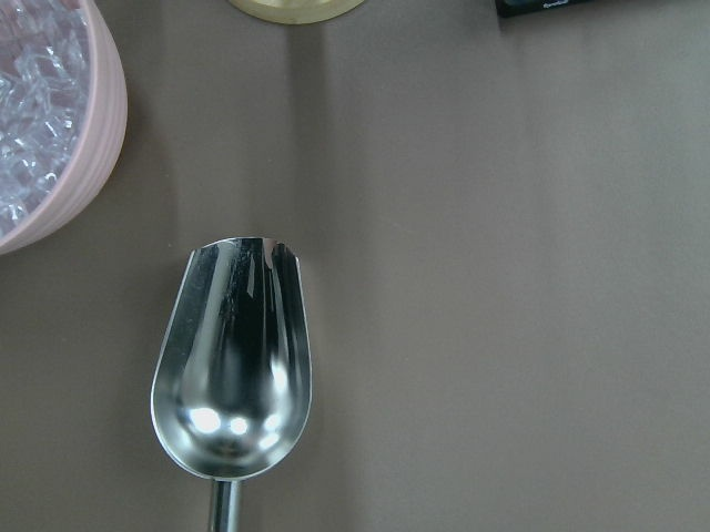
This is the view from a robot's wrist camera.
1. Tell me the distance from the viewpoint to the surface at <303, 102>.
From the viewpoint of this photo, the surface at <303, 102> is 347 mm away.
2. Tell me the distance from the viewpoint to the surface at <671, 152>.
From the viewpoint of this photo, the surface at <671, 152> is 332 mm away.
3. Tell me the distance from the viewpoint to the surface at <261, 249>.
From the viewpoint of this photo, the surface at <261, 249> is 337 mm away.
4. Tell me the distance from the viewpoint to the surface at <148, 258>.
From the viewpoint of this photo, the surface at <148, 258> is 353 mm away.
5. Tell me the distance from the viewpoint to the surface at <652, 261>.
From the viewpoint of this photo, the surface at <652, 261> is 332 mm away.
